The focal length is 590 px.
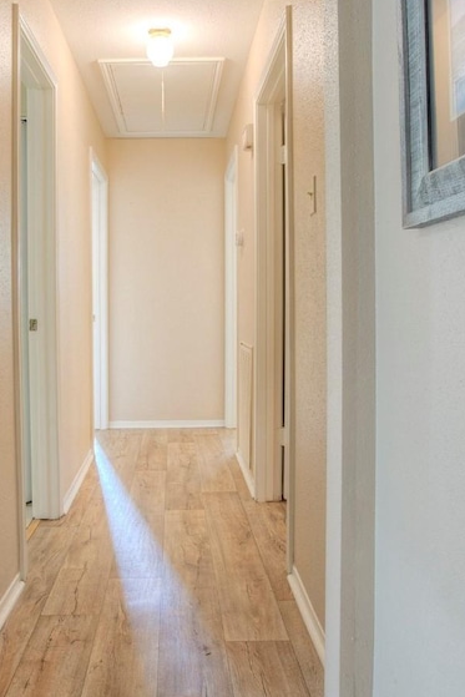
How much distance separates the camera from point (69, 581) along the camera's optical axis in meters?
2.24

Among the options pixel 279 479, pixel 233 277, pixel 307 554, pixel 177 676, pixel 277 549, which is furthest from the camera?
pixel 233 277

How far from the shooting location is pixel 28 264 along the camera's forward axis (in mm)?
2644

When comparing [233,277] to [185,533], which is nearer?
[185,533]

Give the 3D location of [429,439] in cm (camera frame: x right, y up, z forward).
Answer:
(34, -16, 108)

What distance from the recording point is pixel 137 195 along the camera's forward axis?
4929 mm

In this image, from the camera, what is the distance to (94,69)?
11.2 ft

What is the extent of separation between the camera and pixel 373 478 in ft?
4.43

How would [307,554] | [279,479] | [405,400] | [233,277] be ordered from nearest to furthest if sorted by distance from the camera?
[405,400], [307,554], [279,479], [233,277]

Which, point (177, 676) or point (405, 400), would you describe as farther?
point (177, 676)

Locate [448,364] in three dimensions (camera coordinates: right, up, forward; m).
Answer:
(0.35, -0.03, 1.01)

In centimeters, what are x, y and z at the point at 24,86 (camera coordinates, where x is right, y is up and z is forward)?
(-96, 120, 262)

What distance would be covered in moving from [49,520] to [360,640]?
188 centimetres

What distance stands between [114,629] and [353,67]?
5.82 ft

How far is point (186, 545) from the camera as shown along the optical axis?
262cm

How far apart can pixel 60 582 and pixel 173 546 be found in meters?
0.55

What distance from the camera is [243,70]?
3500mm

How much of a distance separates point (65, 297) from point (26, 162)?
2.29 feet

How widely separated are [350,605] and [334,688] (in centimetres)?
21

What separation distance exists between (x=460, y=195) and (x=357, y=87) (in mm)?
541

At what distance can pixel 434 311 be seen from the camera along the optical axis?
3.45 ft

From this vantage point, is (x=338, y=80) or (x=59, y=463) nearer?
(x=338, y=80)

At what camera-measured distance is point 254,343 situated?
121 inches
